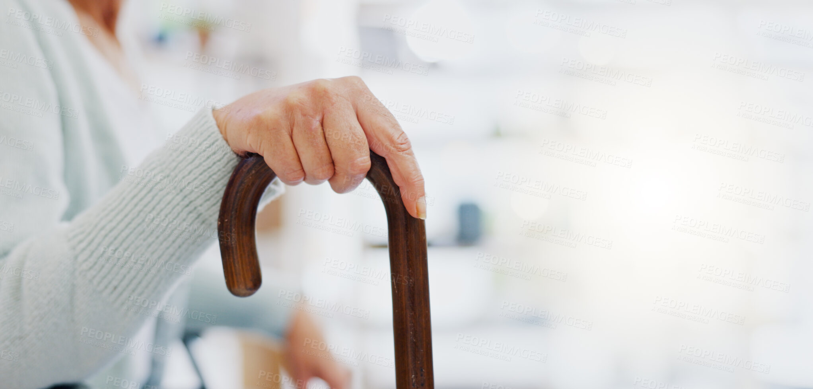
Operator: Along its longest axis, how long is the ribbed cuff at (157, 216)?
[1] 7.6 cm [2] 11.0 cm
Robot: 2
